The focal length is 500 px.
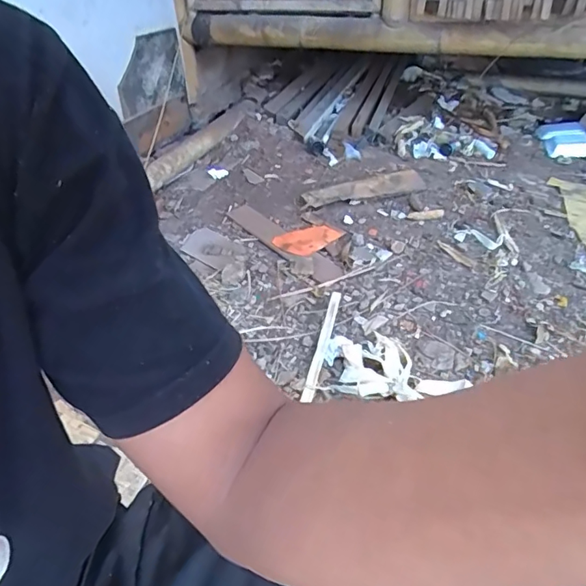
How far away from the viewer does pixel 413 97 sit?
7.556ft

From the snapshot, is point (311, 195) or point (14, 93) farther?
point (311, 195)

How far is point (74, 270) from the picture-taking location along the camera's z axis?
0.213 meters

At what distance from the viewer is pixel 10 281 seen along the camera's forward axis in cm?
20.8

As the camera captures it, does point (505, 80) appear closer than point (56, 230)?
No

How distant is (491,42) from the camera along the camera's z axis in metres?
1.545

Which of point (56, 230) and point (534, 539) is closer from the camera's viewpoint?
point (534, 539)

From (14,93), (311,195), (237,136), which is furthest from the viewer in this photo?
(237,136)

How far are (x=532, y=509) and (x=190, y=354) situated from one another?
0.153 metres

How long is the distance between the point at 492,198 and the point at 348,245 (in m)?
0.565

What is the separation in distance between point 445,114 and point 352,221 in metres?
0.940

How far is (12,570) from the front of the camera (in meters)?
0.262

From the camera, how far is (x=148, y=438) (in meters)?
0.235

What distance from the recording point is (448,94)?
88.53 inches

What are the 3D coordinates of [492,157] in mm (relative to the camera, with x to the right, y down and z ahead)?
(762, -519, 1884)

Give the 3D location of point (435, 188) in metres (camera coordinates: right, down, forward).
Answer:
(0.501, -0.366, 1.741)

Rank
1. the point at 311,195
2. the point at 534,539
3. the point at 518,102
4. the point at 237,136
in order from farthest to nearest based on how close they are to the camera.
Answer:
the point at 518,102
the point at 237,136
the point at 311,195
the point at 534,539

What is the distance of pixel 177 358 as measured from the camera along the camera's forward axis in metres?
0.224

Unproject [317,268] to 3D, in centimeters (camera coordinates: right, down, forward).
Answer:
(6.9, -7.1, 142.5)

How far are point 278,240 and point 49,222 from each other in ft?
4.328

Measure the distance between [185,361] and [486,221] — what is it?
1.549 m

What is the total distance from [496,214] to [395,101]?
1016 millimetres

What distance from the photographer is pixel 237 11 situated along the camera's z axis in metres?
1.818
